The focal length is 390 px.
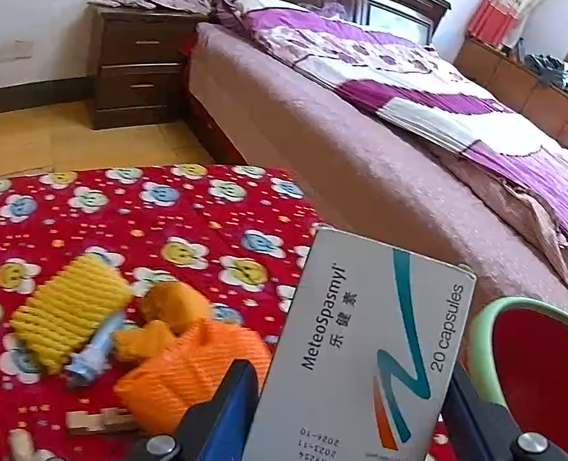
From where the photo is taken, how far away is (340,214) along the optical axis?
0.966 m

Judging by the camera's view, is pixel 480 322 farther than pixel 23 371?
Yes

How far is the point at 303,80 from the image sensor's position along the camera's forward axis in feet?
3.944

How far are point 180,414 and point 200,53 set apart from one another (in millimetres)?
1533

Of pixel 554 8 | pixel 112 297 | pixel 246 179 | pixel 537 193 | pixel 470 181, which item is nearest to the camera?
pixel 112 297

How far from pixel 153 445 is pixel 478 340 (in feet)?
0.977

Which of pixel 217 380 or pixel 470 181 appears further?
pixel 470 181

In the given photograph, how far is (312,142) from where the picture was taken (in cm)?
101.2

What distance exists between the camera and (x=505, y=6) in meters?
2.551

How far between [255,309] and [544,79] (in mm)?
3106

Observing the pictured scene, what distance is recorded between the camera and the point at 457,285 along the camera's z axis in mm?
102

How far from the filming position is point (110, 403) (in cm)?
20.9

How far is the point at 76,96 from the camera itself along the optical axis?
1.650 meters

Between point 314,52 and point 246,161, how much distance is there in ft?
1.606

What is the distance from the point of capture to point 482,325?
1.017 feet

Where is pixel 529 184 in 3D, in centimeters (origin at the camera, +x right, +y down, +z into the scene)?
(58.1, -12.5, 80.8)

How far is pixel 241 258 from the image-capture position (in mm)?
339

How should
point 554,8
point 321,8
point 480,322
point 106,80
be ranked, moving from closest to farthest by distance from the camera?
1. point 480,322
2. point 106,80
3. point 321,8
4. point 554,8

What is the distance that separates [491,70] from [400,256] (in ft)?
11.199

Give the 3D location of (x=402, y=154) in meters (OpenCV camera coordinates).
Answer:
(0.289, -0.193, 0.939)

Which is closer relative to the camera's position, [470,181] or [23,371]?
[23,371]

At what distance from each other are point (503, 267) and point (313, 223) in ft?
1.567

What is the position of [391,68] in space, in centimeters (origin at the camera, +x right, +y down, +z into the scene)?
(46.6, -75.6, 164.8)
